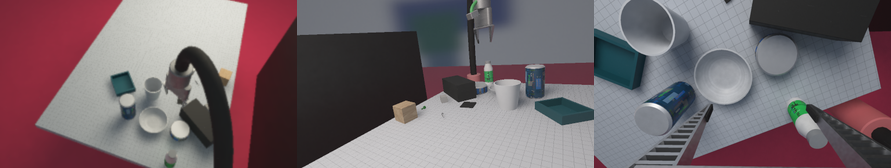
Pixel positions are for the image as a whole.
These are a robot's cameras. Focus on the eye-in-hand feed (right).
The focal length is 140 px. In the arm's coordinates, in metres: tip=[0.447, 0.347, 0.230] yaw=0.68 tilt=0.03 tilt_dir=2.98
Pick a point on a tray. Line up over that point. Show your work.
Tray: pixel (617, 61)
Where the gripper would land: (752, 59)
Offset right in the picture ≈ -0.315 m
Offset up in the picture ≈ -0.004 m
Picture right, in the arm's axes = (cos(yaw), sin(yaw)) = (cos(0.68), sin(0.68)) = (0.778, 0.629)
Picture up, in the arm's axes = (-sin(yaw), cos(yaw)) = (-0.629, 0.778)
Move = offset right × picture right + offset up × picture up = -0.315 × (0.778, 0.629) + (-0.004) × (-0.629, 0.778) = (-0.243, -0.201) m
New position = tip + move = (0.447, 0.347) + (-0.243, -0.201) = (0.204, 0.146) m
Distance to move = √((-0.243)² + (-0.201)²) = 0.315 m
Lined up before moving (within 0.02 m)? 0.315 ≥ 0.02, so no
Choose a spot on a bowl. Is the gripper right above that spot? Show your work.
Bowl: pixel (722, 76)
Where the gripper would land: (752, 59)
Offset right in the picture ≈ -0.067 m
Offset up in the picture ≈ -0.040 m
Picture right, in the arm's axes = (cos(yaw), sin(yaw)) = (cos(0.68), sin(0.68)) = (0.778, 0.629)
Picture up, in the arm's axes = (-sin(yaw), cos(yaw)) = (-0.629, 0.778)
Move = offset right × picture right + offset up × picture up = -0.067 × (0.778, 0.629) + (-0.040) × (-0.629, 0.778) = (-0.027, -0.073) m
New position = tip + move = (0.447, 0.347) + (-0.027, -0.073) = (0.420, 0.274) m
Distance to move = √((-0.027)² + (-0.073)²) = 0.078 m
Lined up (within 0.02 m)? 0.078 ≥ 0.02, so no
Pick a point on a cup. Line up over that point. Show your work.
Cup: pixel (652, 27)
Where the gripper would land: (752, 59)
Offset right in the picture ≈ -0.198 m
Offset up in the picture ≈ 0.067 m
Picture right, in the arm's axes = (cos(yaw), sin(yaw)) = (cos(0.68), sin(0.68)) = (0.778, 0.629)
Picture up, in the arm's axes = (-sin(yaw), cos(yaw)) = (-0.629, 0.778)
Move = offset right × picture right + offset up × picture up = -0.198 × (0.778, 0.629) + 0.067 × (-0.629, 0.778) = (-0.196, -0.072) m
New position = tip + move = (0.447, 0.347) + (-0.196, -0.072) = (0.251, 0.275) m
Distance to move = √((-0.196)² + (-0.072)²) = 0.209 m
Lined up before moving (within 0.02 m)? 0.209 ≥ 0.02, so no
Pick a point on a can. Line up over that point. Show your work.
Can: pixel (776, 53)
Where the gripper would land: (752, 59)
Offset right in the picture ≈ 0.047 m
Offset up in the picture ≈ 0.016 m
Picture right, in the arm's axes = (cos(yaw), sin(yaw)) = (cos(0.68), sin(0.68)) = (0.778, 0.629)
Picture up, in the arm's axes = (-sin(yaw), cos(yaw)) = (-0.629, 0.778)
Move = offset right × picture right + offset up × picture up = 0.047 × (0.778, 0.629) + 0.016 × (-0.629, 0.778) = (0.027, 0.042) m
New position = tip + move = (0.447, 0.347) + (0.027, 0.042) = (0.474, 0.389) m
Distance to move = √(0.027² + 0.042²) = 0.050 m
Lined up before moving (within 0.02 m)? 0.050 ≥ 0.02, so no
